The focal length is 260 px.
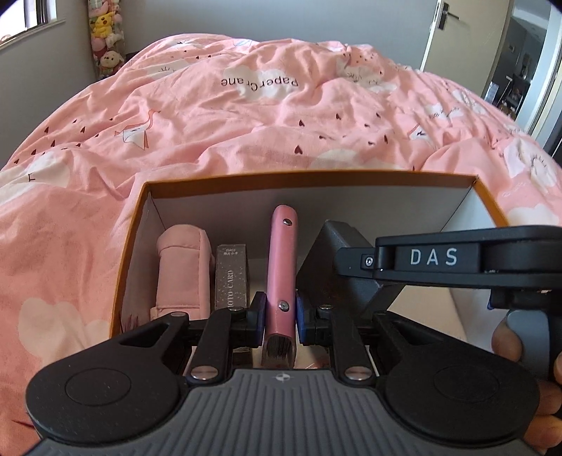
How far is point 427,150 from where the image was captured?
40.1 centimetres

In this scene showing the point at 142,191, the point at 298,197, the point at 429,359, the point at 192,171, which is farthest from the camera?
the point at 192,171

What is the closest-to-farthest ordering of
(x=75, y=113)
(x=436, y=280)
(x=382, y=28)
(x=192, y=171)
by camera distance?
(x=436, y=280) < (x=192, y=171) < (x=75, y=113) < (x=382, y=28)

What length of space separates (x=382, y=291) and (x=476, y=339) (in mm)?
199

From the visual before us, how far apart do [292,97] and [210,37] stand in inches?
30.69

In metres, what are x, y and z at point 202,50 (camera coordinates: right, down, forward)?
(-0.282, -0.654, 0.729)

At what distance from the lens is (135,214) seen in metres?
0.153

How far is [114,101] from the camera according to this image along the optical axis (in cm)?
44.8

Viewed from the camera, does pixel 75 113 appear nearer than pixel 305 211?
No

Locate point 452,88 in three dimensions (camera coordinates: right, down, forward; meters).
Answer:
(0.712, -0.612, 0.795)

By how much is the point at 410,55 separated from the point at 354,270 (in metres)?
2.249

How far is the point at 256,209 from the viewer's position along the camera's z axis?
0.673 feet

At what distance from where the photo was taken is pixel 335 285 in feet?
0.477

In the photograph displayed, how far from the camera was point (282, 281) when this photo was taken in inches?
5.66

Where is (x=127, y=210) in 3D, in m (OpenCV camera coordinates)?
(-0.165, -0.026, 0.245)

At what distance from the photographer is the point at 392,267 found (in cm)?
10.3

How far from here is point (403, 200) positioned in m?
0.217

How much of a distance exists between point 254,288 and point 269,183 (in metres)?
0.107

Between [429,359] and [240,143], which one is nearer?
[429,359]

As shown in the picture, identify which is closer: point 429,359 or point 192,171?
point 429,359

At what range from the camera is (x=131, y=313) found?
0.130m

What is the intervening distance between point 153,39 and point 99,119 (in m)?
1.730

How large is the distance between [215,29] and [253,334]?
2092mm
